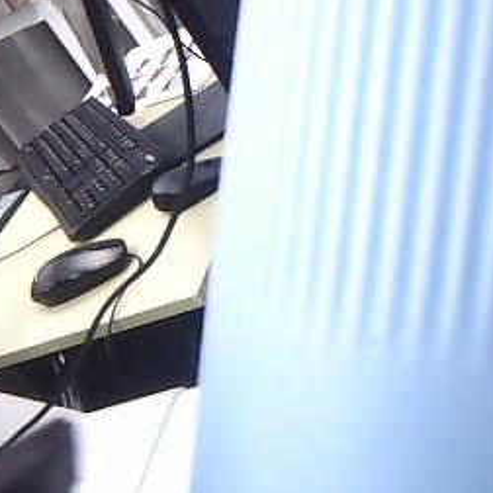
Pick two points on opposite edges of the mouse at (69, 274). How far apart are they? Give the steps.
Real span: about 10.8 cm
Edge pixels: (30, 294), (126, 246)
Span in the image = sqrt((126 - 30)^2 + (294 - 246)^2) = 107 px
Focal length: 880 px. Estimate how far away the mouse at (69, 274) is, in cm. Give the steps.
Distance = focal length * real span / span in the image = 880 * 10.8 / 107 = 88.8 cm
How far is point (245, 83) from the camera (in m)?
0.100
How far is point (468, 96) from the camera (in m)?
0.086
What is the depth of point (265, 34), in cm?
9.7
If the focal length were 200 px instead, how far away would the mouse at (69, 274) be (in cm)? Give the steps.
Distance = focal length * real span / span in the image = 200 * 10.8 / 107 = 20.2 cm
